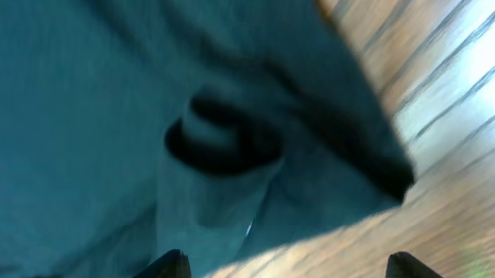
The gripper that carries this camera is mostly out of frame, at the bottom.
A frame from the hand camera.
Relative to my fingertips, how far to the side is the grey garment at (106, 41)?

I'd say 2.3 inches left.

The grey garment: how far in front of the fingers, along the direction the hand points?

About 1.7 inches, forward only.

